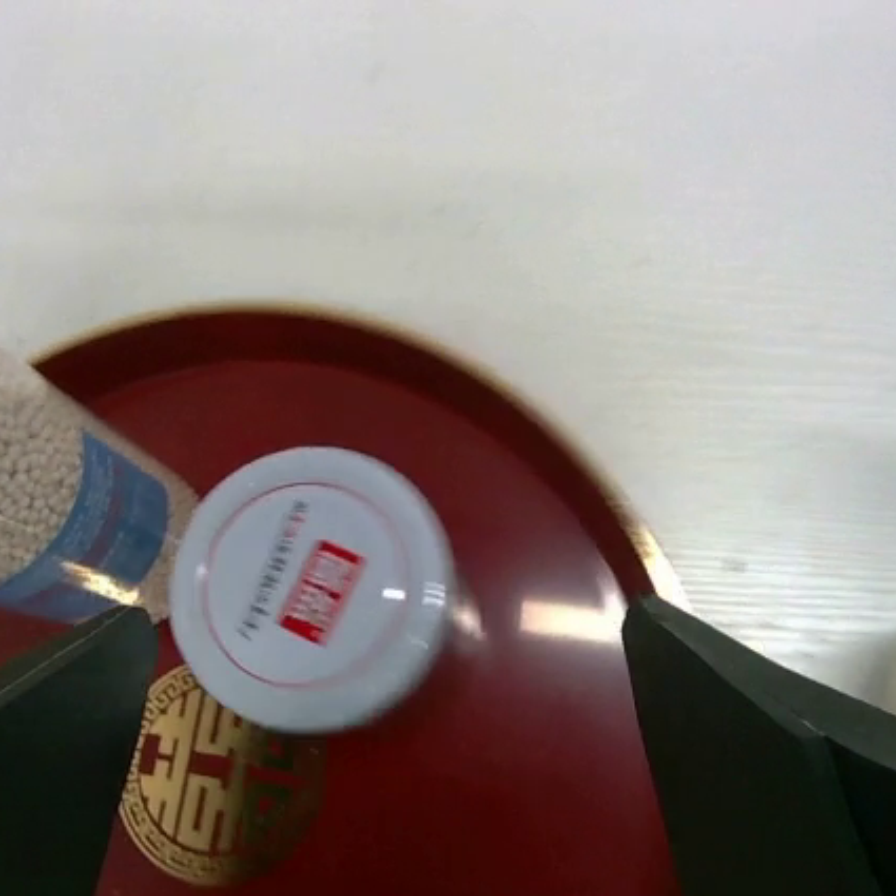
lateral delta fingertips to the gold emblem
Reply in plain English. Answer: It comes to 5.6 cm left.
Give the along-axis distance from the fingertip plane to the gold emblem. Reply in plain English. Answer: 1.9 cm.
